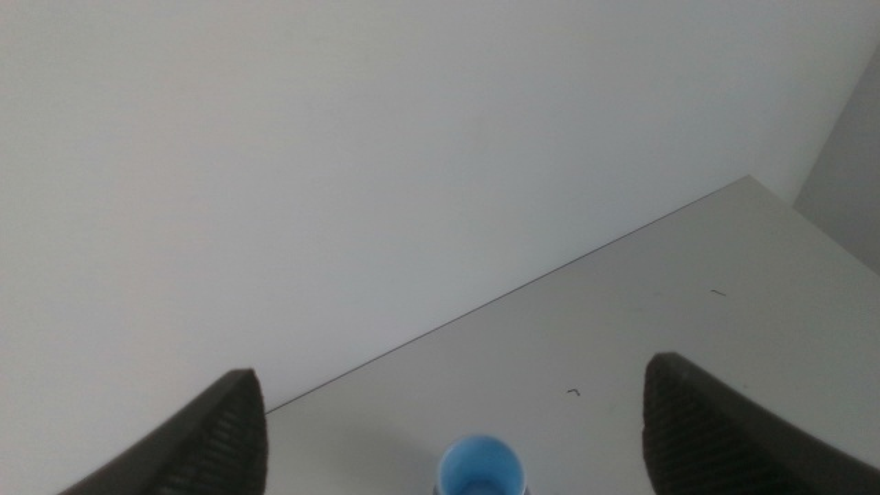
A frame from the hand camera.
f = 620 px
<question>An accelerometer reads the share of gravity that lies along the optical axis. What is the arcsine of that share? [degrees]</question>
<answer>about 49 deg</answer>
